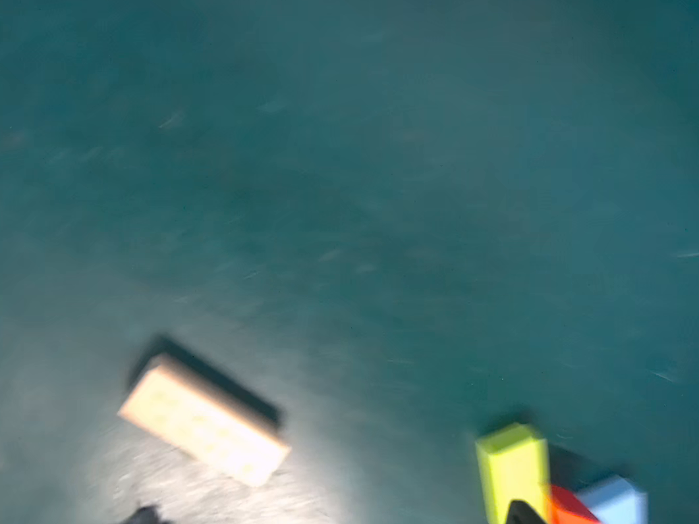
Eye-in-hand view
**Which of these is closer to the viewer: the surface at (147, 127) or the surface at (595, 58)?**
surface at (147, 127)

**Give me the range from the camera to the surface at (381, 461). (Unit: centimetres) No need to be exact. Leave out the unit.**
26

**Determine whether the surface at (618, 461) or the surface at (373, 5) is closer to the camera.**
surface at (373, 5)

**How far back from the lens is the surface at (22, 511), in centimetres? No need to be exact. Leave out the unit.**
21

